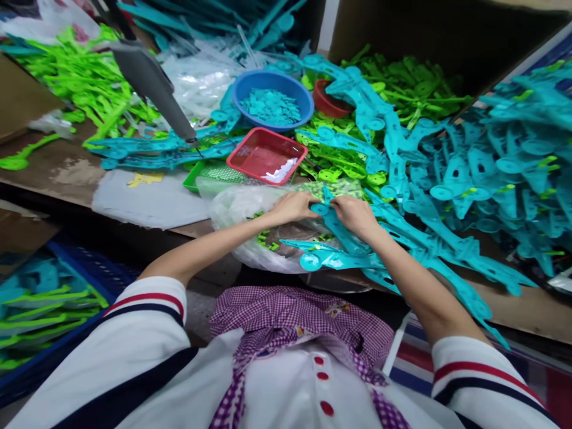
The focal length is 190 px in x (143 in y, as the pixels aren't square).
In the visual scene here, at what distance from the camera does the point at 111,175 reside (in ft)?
1.620

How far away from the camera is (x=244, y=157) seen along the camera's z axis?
1.600 ft

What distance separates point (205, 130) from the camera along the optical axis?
486mm

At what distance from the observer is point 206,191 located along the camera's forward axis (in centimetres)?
40.2

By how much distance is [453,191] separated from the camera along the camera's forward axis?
0.355 metres

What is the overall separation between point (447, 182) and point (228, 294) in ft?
2.109

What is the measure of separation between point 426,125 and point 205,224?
0.696m

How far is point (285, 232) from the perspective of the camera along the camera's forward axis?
44.5cm

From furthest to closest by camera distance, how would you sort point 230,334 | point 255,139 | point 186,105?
point 186,105 → point 255,139 → point 230,334

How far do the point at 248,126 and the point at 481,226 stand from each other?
0.670 meters

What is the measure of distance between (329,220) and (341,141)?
0.827ft

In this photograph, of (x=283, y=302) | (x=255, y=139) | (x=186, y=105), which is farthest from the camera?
(x=186, y=105)

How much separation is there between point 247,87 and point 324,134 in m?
0.247

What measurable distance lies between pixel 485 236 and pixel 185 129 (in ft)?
2.555

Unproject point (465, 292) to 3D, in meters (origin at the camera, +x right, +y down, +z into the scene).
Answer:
(0.382, 0.219, 0.367)

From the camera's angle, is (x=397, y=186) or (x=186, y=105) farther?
(x=186, y=105)

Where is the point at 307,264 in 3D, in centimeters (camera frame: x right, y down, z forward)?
(4.1, 12.8, 35.6)

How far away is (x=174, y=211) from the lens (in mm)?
456

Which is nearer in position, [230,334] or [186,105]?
[230,334]

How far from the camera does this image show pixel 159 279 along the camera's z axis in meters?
0.270

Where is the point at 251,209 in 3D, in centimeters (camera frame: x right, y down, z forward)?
(-6.4, -1.3, 36.0)

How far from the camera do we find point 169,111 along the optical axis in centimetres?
31.5
